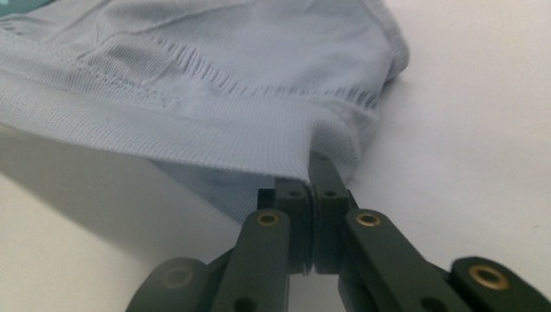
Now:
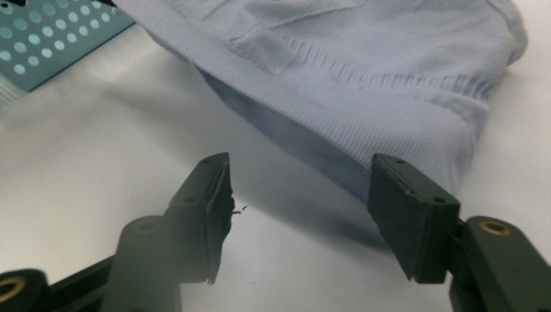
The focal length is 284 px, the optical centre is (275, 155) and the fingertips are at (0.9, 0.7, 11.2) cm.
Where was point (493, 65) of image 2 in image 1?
[373, 76]
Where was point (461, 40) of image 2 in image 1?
[345, 50]
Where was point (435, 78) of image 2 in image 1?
[317, 92]
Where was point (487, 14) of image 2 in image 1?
[368, 24]
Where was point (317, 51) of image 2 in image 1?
[200, 57]
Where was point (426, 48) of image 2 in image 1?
[313, 57]
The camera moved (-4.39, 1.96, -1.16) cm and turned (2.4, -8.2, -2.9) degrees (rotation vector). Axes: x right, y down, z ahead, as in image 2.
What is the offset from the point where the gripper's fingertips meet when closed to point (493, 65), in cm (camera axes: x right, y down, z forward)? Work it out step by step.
In image 1: (373, 76)
Lens distortion: small
Without the rotation = (373, 76) rotated by (-2.4, 8.2, 2.9) degrees = (424, 90)
Shift in x = 424 − 493 = -69 px
Pixels from centre = 424 − 275 = 149 px
Depth = (focal length × move right − pixels from centre × move ahead) / shift = (284 × (-4.39) − 149 × (-1.16)) / (-69) = (-1246.76 − (-172.84)) / (-69) = -1073.92 / (-69) = 15.6 cm
Right of the camera = (x − centre x) × depth / focal length = (493 − 275) × 15.6 / 284 = 12.0 cm
Down from the camera = (y − centre y) × depth / focal length = (65 − 155) × 15.6 / 284 = -4.9 cm
Offset = (right, down, depth) − fingertips = (12.0, -4.9, 15.6) − (0.9, 0.7, 11.2) = (11.1, -5.6, 4.4) cm
Is that point where the fingertips would close? no
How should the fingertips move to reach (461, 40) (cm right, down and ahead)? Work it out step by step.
In image 1: (345, 50)
Lens distortion: small
Without the rotation = (345, 50) rotated by (-2.4, 8.2, 2.9) degrees = (394, 63)
Shift in x = 394 − 461 = -67 px
Pixels from centre = 394 − 275 = 119 px
Depth = (focal length × move right − pixels from centre × move ahead) / shift = (284 × (-4.39) − 119 × (-1.16)) / (-67) = (-1246.76 − (-138.04)) / (-67) = -1108.72 / (-67) = 16.5 cm
Right of the camera ≈ 11.0 cm
Down from the camera ≈ -6.8 cm
Offset = (right, down, depth) − fingertips = (11.0, -6.8, 16.5) − (0.9, 0.7, 11.2) = (10.1, -7.5, 5.3) cm
Is that point where the fingertips would close? no
